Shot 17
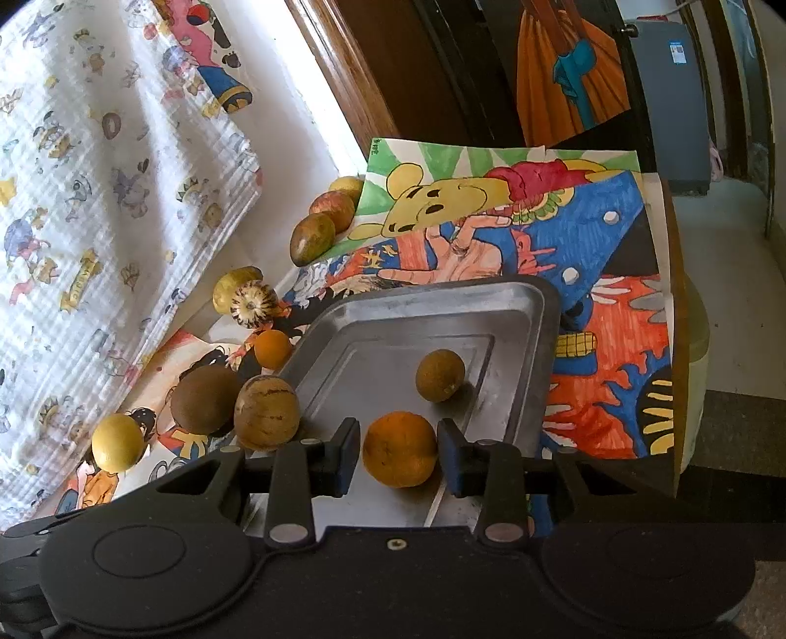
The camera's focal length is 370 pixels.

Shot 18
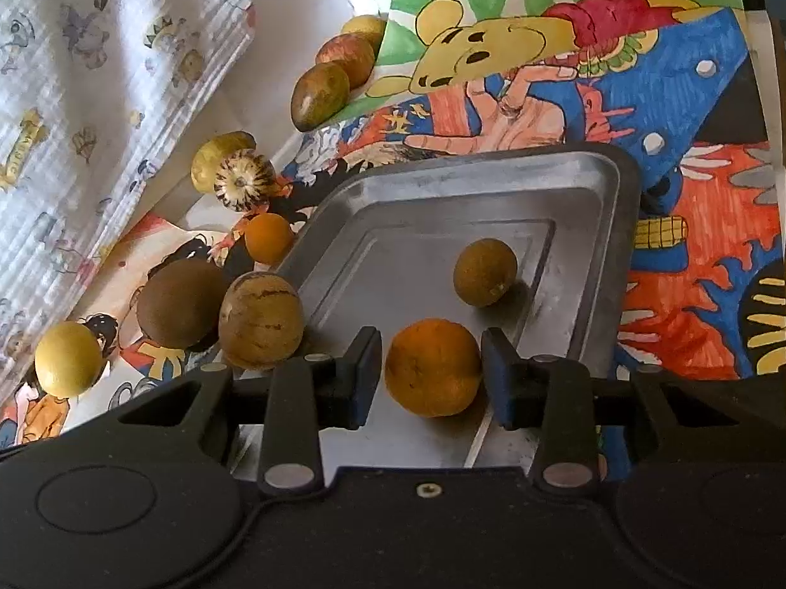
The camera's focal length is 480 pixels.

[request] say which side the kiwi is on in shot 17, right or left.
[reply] Left.
